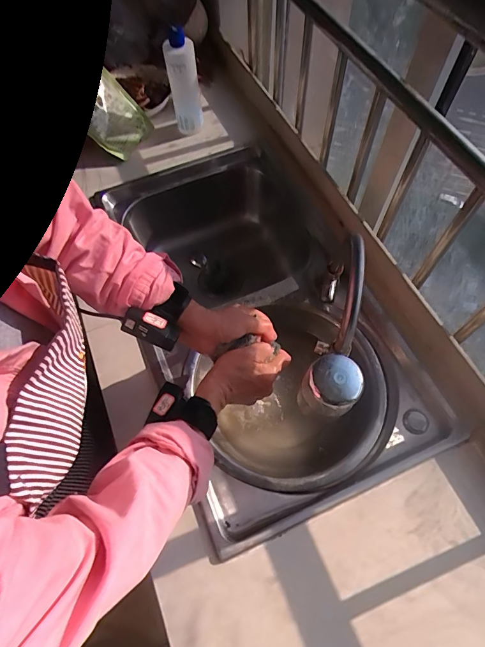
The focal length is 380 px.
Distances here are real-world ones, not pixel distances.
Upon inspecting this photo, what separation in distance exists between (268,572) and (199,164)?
83.1 cm

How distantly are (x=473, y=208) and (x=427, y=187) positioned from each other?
0.259 m

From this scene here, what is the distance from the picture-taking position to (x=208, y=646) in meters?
0.471

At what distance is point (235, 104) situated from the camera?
1.031m

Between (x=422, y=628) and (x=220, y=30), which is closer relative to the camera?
(x=422, y=628)

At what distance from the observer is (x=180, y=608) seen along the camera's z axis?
49.0cm

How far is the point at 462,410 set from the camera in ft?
1.962

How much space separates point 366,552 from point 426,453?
16.7cm

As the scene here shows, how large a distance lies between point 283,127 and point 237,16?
44.4 cm

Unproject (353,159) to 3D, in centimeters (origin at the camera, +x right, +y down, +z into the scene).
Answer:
(29.8, -44.2, 101.9)

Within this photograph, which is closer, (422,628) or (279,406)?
(422,628)

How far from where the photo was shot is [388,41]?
0.720 metres

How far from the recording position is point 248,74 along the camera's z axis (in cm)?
96.9

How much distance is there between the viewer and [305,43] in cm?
82.0

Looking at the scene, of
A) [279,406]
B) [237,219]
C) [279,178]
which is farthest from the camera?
[237,219]

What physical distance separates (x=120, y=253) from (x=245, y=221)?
0.589m

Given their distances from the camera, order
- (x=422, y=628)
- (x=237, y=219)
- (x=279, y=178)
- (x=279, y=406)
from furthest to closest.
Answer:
(x=237, y=219), (x=279, y=178), (x=279, y=406), (x=422, y=628)

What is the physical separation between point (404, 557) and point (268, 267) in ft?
2.148

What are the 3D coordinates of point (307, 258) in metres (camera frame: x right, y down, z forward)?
(0.148, -0.148, 0.860)

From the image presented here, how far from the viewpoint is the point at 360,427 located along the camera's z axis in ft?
2.060

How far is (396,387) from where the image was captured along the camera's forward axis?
2.077ft

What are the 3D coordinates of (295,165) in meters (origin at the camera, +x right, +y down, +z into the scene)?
(0.122, -0.362, 0.867)
